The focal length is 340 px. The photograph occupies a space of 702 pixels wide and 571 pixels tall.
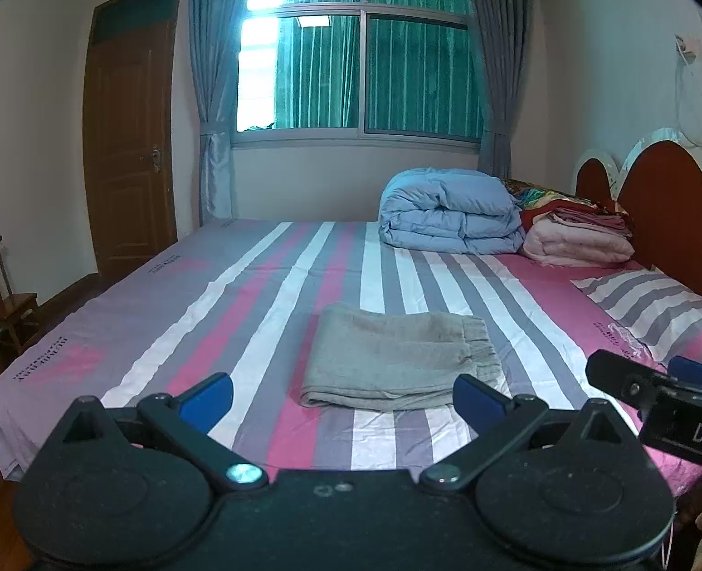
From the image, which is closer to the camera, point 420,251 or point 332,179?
point 420,251

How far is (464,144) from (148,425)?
81.64 inches

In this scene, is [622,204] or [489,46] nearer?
[622,204]

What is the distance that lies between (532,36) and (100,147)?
298.1cm

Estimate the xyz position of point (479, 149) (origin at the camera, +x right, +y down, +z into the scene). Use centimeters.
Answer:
(77.5, -82.8, 180.9)

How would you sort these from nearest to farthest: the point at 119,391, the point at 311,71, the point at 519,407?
the point at 519,407
the point at 119,391
the point at 311,71

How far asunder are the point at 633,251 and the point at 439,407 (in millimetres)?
1150

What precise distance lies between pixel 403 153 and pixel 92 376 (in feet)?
6.00

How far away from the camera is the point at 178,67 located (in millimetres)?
1572

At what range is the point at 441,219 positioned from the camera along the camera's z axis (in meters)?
1.12

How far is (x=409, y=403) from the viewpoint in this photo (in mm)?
430

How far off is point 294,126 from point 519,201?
1.37 metres

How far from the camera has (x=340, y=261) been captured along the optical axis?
1008 mm

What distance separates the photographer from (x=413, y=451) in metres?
0.35

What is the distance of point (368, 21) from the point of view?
1.57m

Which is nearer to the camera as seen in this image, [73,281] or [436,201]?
[436,201]

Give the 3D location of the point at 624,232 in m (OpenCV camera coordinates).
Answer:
(1.063, -0.214, 0.971)

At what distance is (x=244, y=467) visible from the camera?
0.193 feet

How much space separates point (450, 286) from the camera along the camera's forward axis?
837 mm

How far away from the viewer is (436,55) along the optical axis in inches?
64.60

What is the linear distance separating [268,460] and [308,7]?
2.22 meters

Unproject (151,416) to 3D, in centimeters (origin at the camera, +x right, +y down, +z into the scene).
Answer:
(-5.4, 3.5, 7.4)

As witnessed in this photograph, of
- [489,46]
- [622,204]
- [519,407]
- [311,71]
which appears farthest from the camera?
[311,71]
